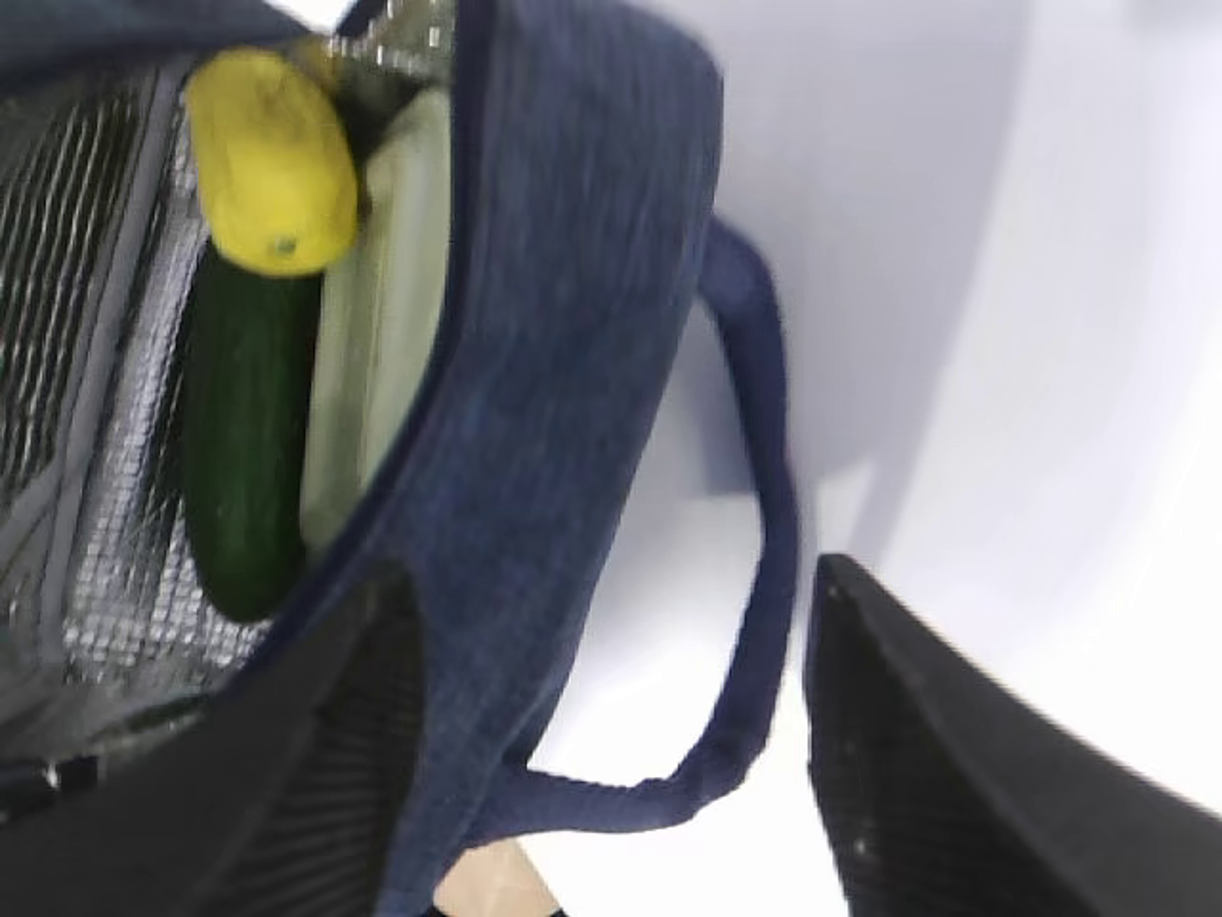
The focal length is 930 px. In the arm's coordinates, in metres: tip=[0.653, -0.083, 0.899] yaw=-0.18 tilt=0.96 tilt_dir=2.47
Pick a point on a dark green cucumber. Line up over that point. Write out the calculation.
Dark green cucumber: at (245, 449)
Spot straight below the gripper: (1033, 534)
Gap right in the image: about -0.216 m
Gap up in the image: about 0.010 m
Image right, in the arm's axes = (cos(yaw), sin(yaw)) = (cos(-0.18), sin(-0.18)) = (0.984, -0.179)
Image up, in the arm's axes = (-sin(yaw), cos(yaw)) = (0.179, 0.984)
Move = gap right * image right + gap up * image up = -0.216 * (0.984, -0.179) + 0.010 * (0.179, 0.984) = (-0.211, 0.049) m
Goal = tip + move = (0.653, -0.083) + (-0.211, 0.049) = (0.442, -0.034) m
Length of the move = sqrt((-0.211)^2 + 0.049^2) = 0.217 m
Lined up before moving (within 0.02 m)? 0.217 >= 0.02, so no
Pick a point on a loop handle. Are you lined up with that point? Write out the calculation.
Loop handle: at (764, 497)
Spot straight below the gripper: (1033, 534)
Gap right in the image: about -0.070 m
Gap up in the image: about 0.001 m
Image right, in the arm's axes = (cos(yaw), sin(yaw)) = (cos(-0.18), sin(-0.18)) = (0.984, -0.179)
Image up, in the arm's axes = (-sin(yaw), cos(yaw)) = (0.179, 0.984)
Move = gap right * image right + gap up * image up = -0.070 * (0.984, -0.179) + 0.001 * (0.179, 0.984) = (-0.069, 0.014) m
Goal = tip + move = (0.653, -0.083) + (-0.069, 0.014) = (0.584, -0.069) m
Length of the move = sqrt((-0.069)^2 + 0.014^2) = 0.070 m
Lined up (within 0.02 m)? 0.070 >= 0.02, so no
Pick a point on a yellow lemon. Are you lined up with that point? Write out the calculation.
Yellow lemon: at (279, 165)
Spot straight below the gripper: (1033, 534)
Gap right in the image: about -0.163 m
Gap up in the image: about 0.090 m
Image right, in the arm's axes = (cos(yaw), sin(yaw)) = (cos(-0.18), sin(-0.18)) = (0.984, -0.179)
Image up, in the arm's axes = (-sin(yaw), cos(yaw)) = (0.179, 0.984)
Move = gap right * image right + gap up * image up = -0.163 * (0.984, -0.179) + 0.090 * (0.179, 0.984) = (-0.144, 0.118) m
Goal = tip + move = (0.653, -0.083) + (-0.144, 0.118) = (0.509, 0.035) m
Length of the move = sqrt((-0.144)^2 + 0.118^2) = 0.186 m
Lined up (within 0.02 m)? 0.186 >= 0.02, so no
